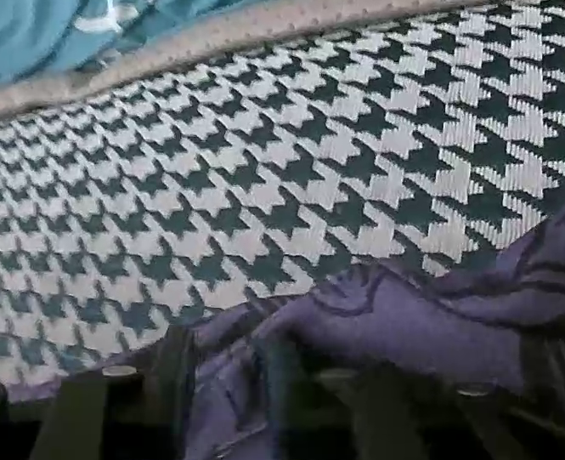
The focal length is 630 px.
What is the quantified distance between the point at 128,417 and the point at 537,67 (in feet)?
0.677

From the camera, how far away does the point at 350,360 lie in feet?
0.452

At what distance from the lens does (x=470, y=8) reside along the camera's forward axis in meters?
0.276

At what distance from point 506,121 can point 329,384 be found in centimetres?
15.5

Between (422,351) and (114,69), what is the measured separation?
31.2 centimetres

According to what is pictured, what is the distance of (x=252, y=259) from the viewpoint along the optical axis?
0.769 feet

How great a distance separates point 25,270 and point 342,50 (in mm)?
188

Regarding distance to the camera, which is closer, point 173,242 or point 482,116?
point 482,116

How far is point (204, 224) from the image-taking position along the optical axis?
0.847ft

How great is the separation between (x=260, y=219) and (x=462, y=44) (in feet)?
0.378

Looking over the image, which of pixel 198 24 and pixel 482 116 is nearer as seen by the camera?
pixel 482 116

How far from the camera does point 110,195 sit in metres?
0.299

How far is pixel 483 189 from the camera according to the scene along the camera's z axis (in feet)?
0.683

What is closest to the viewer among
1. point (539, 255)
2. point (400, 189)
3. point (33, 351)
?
point (539, 255)

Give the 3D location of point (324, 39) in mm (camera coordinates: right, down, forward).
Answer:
(22, -96, 312)

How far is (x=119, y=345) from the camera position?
0.236 meters

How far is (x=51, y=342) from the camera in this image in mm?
254

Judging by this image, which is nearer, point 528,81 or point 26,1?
point 528,81

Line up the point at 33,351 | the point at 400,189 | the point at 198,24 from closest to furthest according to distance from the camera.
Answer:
the point at 400,189
the point at 33,351
the point at 198,24

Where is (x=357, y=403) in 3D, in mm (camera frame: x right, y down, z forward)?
(11, 25, 91)

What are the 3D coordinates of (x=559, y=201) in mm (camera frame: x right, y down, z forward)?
(90, -8, 192)

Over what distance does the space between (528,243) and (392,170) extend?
0.100 m

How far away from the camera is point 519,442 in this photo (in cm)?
7.6
